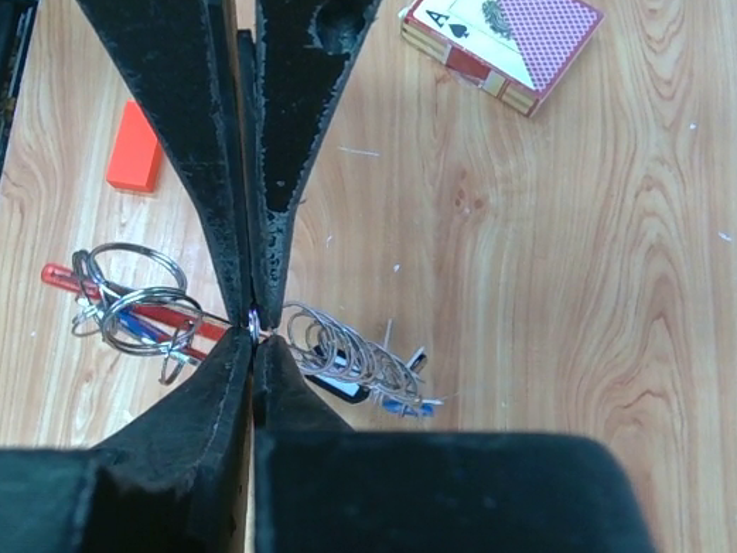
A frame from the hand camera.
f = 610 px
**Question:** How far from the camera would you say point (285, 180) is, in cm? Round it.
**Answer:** Somewhere near 11 cm.

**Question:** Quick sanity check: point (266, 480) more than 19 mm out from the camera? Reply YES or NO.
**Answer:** YES

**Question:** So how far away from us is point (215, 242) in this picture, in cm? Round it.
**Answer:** Maybe 12 cm.

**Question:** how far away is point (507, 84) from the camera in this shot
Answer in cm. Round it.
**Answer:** The camera is 35 cm from point (507, 84).

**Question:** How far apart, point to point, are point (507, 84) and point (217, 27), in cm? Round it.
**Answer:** It comes to 29 cm.

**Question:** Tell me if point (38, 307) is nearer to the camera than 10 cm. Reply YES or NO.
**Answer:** NO

